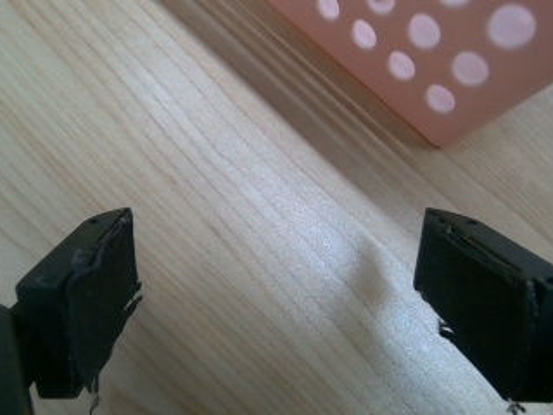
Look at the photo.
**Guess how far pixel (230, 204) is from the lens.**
12.6 cm.

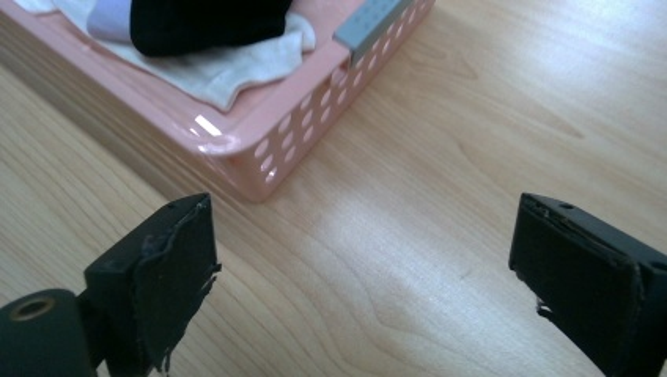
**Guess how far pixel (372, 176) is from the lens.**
19.8 cm.

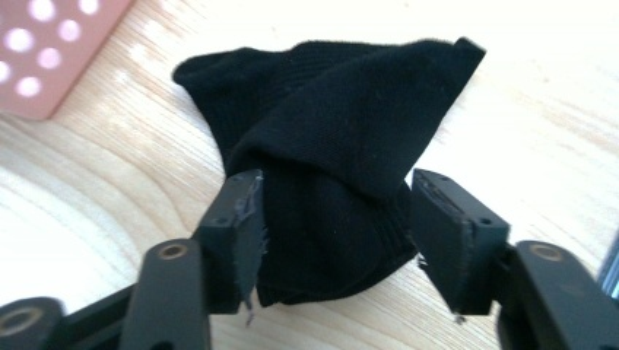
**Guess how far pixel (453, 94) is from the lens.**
15.1 cm.

